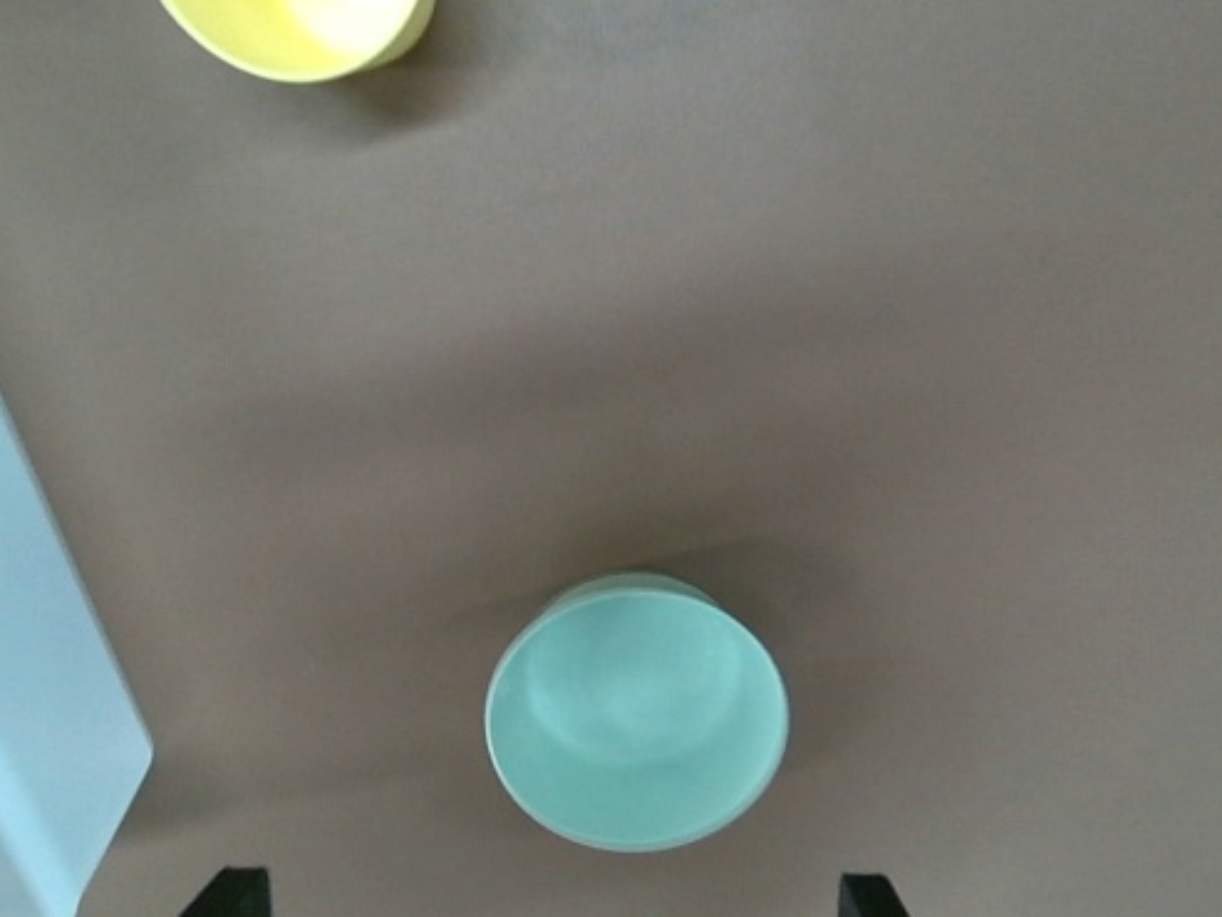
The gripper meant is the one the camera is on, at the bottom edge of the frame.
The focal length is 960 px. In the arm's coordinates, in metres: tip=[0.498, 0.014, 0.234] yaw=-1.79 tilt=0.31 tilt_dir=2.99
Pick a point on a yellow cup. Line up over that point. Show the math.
Yellow cup: pixel (296, 1)
Going straight down, the gripper lands at: (579, 454)
Offset right in the image ≈ -0.089 m
Offset up in the image ≈ 0.161 m
Image right, in the arm's axes = (cos(yaw), sin(yaw)) = (cos(-1.79), sin(-1.79)) = (-0.217, -0.976)
Image up, in the arm's axes = (-sin(yaw), cos(yaw)) = (0.976, -0.217)
Move = offset right × image right + offset up × image up = -0.089 × (-0.217, -0.976) + 0.161 × (0.976, -0.217) = (0.176, 0.052) m
Goal = tip + move = (0.498, 0.014) + (0.176, 0.052) = (0.674, 0.066) m
Length of the move = √(0.176² + 0.052²) = 0.184 m
Lined up before the move (within 0.02 m)? 0.184 ≥ 0.02, so no
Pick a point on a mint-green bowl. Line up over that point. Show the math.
Mint-green bowl: pixel (638, 707)
Going straight down, the gripper lands at: (579, 454)
Offset right in the image ≈ 0.022 m
Offset up in the image ≈ -0.119 m
Image right, in the arm's axes = (cos(yaw), sin(yaw)) = (cos(-1.79), sin(-1.79)) = (-0.217, -0.976)
Image up, in the arm's axes = (-sin(yaw), cos(yaw)) = (0.976, -0.217)
Move = offset right × image right + offset up × image up = 0.022 × (-0.217, -0.976) + (-0.119) × (0.976, -0.217) = (-0.121, 0.004) m
Goal = tip + move = (0.498, 0.014) + (-0.121, 0.004) = (0.377, 0.018) m
Length of the move = √((-0.121)² + 0.004²) = 0.121 m
Lined up before the move (within 0.02 m)? 0.121 ≥ 0.02, so no
